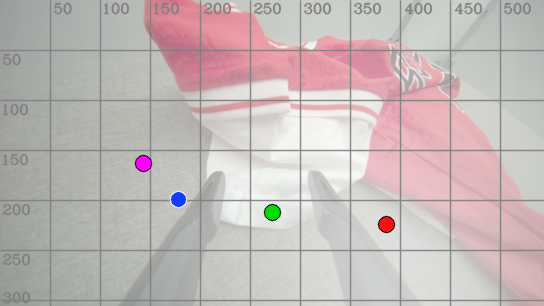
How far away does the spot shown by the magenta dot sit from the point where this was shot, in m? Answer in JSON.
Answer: {"value_m": 0.135}
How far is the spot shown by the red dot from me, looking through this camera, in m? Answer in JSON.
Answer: {"value_m": 0.150}
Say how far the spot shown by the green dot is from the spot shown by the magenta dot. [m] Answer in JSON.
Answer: {"value_m": 0.091}
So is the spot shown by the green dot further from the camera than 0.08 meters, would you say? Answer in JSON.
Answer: {"value": true}
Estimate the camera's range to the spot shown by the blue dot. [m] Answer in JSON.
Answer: {"value_m": 0.124}
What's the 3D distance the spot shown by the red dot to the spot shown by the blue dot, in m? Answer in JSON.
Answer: {"value_m": 0.144}
